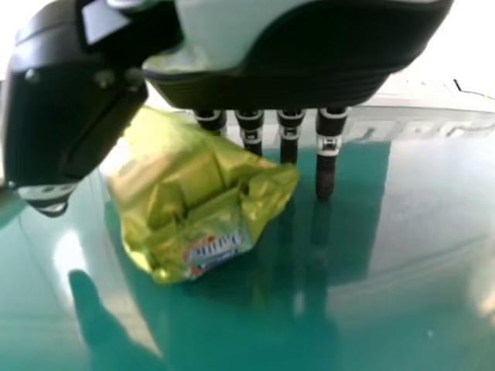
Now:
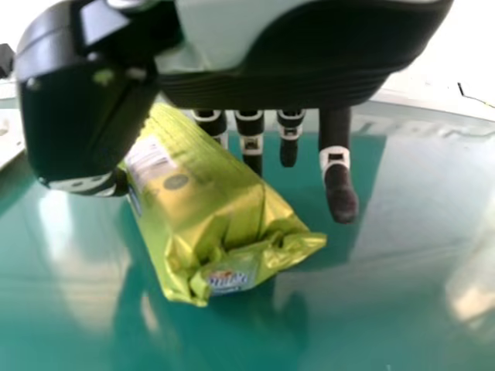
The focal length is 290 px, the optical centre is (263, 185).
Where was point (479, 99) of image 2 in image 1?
[476, 92]
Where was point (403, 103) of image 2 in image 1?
[402, 106]
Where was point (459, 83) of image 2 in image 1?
[455, 79]
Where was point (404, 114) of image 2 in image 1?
[405, 116]
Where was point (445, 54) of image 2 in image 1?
[438, 52]
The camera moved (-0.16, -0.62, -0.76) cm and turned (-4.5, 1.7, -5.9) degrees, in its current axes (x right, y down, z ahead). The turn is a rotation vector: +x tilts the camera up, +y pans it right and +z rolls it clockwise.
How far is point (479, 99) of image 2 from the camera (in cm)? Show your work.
Same point in image 1: (476, 92)
Lens distortion: too large to triangulate
Depth by eye: about 67.2 cm
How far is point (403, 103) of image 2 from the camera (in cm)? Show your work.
Same point in image 1: (402, 106)
Lens distortion: too large to triangulate
Depth by eye: about 58.9 cm
